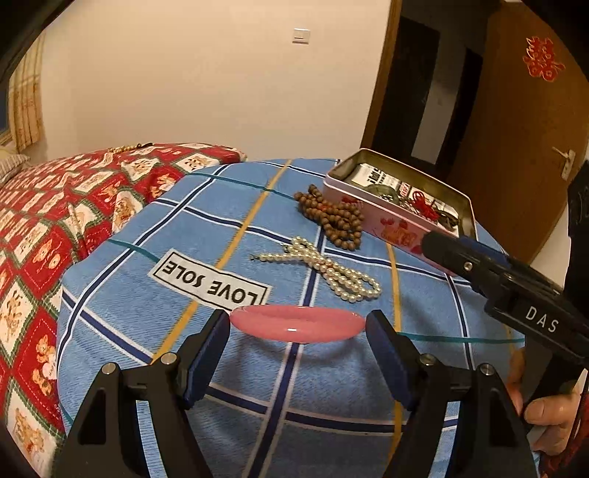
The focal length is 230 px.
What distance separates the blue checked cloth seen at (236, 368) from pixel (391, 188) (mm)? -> approximately 270 millimeters
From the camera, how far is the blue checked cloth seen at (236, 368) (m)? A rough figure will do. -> approximately 0.12 meters
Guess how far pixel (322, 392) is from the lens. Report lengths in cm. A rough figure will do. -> approximately 12 centimeters
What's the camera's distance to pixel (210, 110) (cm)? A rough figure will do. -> approximately 107 centimeters
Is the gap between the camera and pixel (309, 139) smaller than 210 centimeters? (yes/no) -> yes
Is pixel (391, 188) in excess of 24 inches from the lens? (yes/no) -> no
